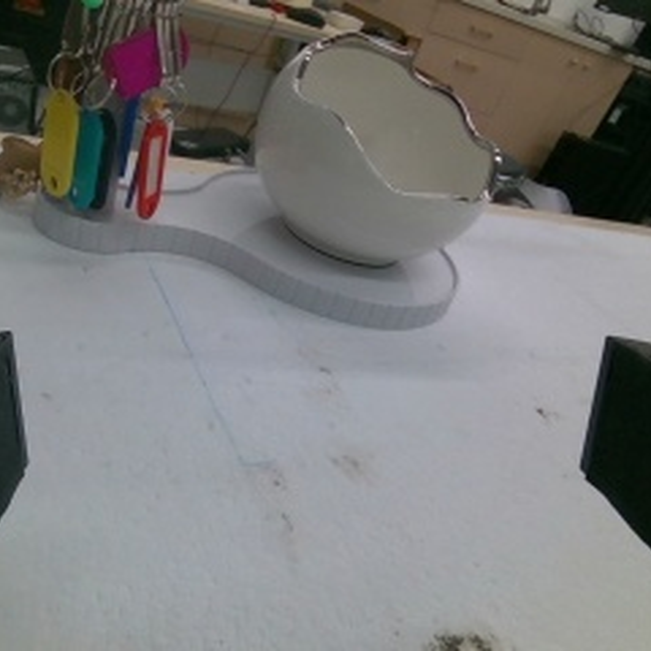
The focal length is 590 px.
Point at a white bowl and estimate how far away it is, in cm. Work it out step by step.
Position in the image: (334, 147)
Edge pixels: (283, 73), (450, 239)
Size in the image = √((450 - 283)² + (239 - 73)²) = 235 px
Actual size ≈ 12.3 cm
Distance from the camera = focal length · actual size / size in the image = 590 · 12.3 / 235 = 30.9 cm
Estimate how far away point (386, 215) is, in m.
0.291
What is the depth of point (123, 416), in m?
0.208
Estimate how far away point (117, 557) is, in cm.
16.5
